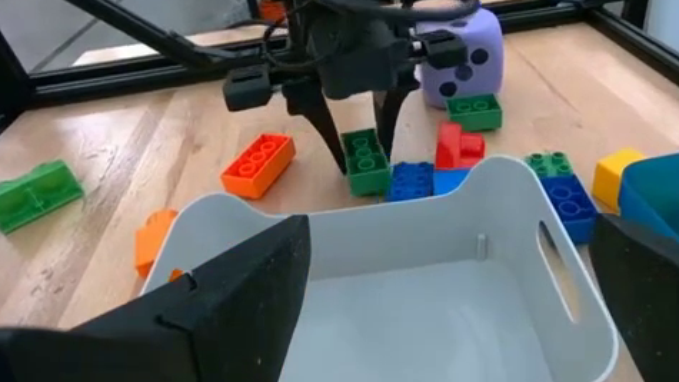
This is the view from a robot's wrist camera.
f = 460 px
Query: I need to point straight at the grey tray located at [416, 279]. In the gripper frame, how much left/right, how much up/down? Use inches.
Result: It's 0.1 inches to the left and 4.9 inches down.
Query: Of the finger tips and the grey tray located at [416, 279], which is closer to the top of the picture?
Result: The finger tips are nearer the top of the picture than the grey tray located at [416, 279].
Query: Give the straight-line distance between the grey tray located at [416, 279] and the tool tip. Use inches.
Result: It's 7.7 inches.
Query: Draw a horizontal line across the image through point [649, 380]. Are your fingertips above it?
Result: Yes.
